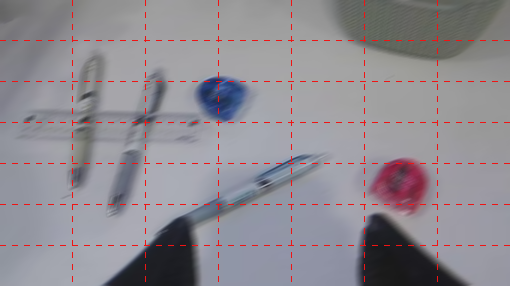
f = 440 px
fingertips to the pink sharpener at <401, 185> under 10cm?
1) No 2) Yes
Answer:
1
